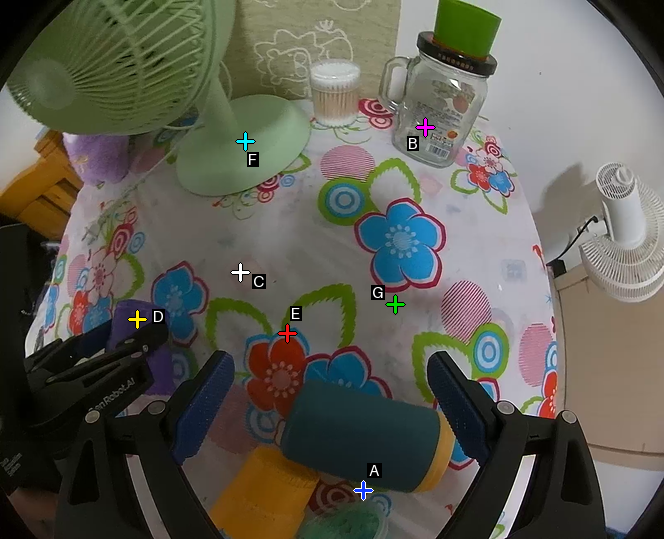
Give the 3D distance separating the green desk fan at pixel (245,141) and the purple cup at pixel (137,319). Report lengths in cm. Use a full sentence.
Going straight from the green desk fan at pixel (245,141) to the purple cup at pixel (137,319) covers 21.1 cm.
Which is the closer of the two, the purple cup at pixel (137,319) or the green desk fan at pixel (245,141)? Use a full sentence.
The purple cup at pixel (137,319) and the green desk fan at pixel (245,141) differ in depth, and the closer of them is the purple cup.
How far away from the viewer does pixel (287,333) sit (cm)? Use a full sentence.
The range from the camera to pixel (287,333) is 20.4 cm.
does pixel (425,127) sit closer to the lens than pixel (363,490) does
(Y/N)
N
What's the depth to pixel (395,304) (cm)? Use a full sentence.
Pixel (395,304) has a depth from the camera of 20.7 cm.
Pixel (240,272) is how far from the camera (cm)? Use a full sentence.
The distance from the camera to pixel (240,272) is 22.0 cm.
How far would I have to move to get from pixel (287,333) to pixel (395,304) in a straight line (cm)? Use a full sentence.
Going straight from pixel (287,333) to pixel (395,304) covers 9.2 cm.
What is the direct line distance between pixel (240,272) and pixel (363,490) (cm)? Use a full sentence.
The direct distance between pixel (240,272) and pixel (363,490) works out to 22.2 cm.
